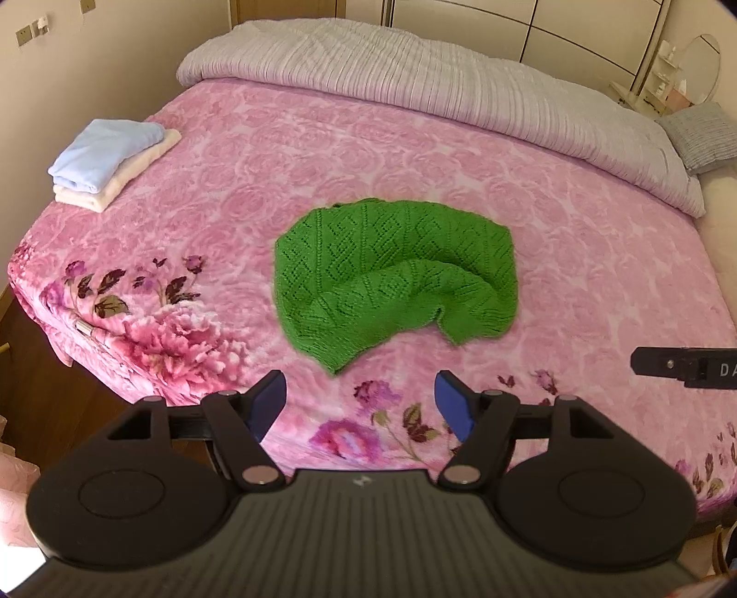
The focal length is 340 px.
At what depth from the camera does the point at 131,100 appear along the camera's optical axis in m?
1.388

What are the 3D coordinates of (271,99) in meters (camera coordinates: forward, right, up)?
(0.934, -0.281, 0.613)

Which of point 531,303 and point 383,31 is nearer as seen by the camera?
point 531,303

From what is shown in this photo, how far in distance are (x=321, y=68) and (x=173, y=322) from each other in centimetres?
87.2

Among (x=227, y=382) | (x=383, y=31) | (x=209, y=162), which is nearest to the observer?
(x=227, y=382)

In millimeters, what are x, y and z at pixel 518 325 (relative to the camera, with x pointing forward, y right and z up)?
(536, 264, -53)

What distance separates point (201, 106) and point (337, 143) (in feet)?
1.645

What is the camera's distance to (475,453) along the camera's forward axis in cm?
6.8

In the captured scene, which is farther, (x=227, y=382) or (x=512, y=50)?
(x=512, y=50)

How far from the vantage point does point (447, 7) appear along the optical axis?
1.482 metres

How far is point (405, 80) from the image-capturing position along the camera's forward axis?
34.34 inches

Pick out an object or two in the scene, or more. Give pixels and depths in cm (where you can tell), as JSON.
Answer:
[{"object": "grey pillow", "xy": [700, 134]}, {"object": "grey striped duvet", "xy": [438, 77], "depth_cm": 87.3}, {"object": "green knitted garment", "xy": [392, 275], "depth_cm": 49.8}, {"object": "pink floral bedspread", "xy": [575, 257], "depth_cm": 65.4}]

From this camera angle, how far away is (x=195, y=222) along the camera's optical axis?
0.612 m

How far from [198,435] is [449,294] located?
0.483 m

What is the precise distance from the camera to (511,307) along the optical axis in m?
0.531

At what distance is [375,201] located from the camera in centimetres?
59.4

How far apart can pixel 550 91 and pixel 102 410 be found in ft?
6.008

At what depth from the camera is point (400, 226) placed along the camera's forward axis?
561mm
